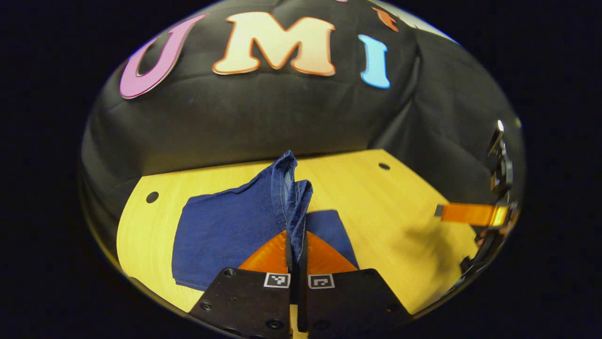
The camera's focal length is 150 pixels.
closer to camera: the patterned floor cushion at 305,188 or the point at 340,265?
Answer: not visible
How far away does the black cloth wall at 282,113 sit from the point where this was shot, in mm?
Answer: 365 mm
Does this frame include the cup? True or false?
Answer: false
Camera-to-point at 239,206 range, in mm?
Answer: 286 mm
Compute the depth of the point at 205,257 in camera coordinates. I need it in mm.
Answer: 176 mm
